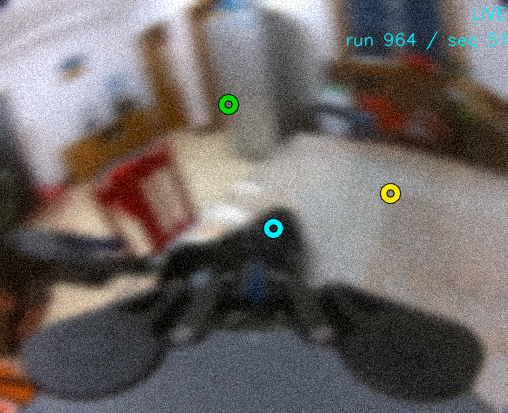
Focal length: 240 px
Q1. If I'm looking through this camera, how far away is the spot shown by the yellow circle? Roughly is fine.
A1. 40 cm

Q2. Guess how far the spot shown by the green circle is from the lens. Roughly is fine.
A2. 207 cm

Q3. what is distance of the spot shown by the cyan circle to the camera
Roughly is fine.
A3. 31 cm

